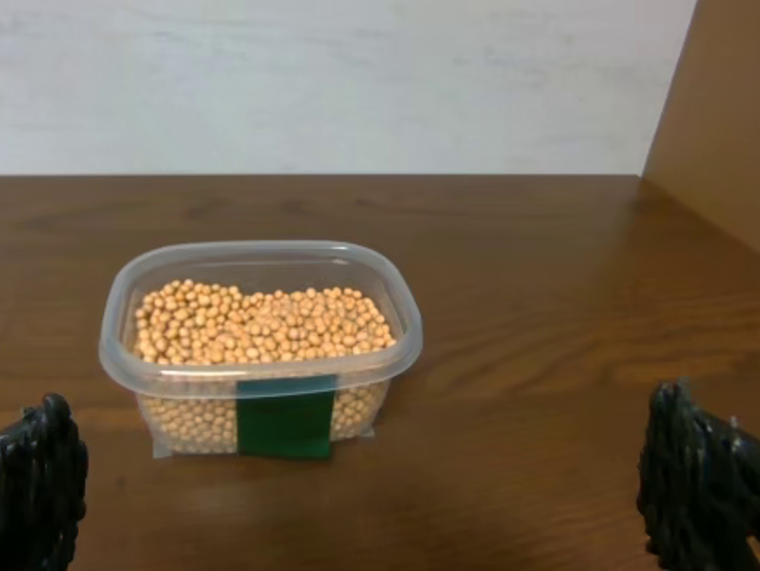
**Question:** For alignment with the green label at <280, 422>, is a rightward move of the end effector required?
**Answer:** No.

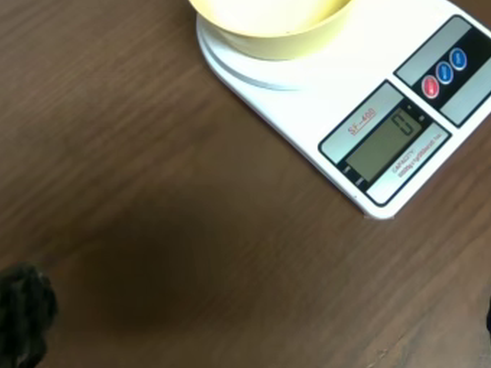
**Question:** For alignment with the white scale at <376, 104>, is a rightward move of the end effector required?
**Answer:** Yes.

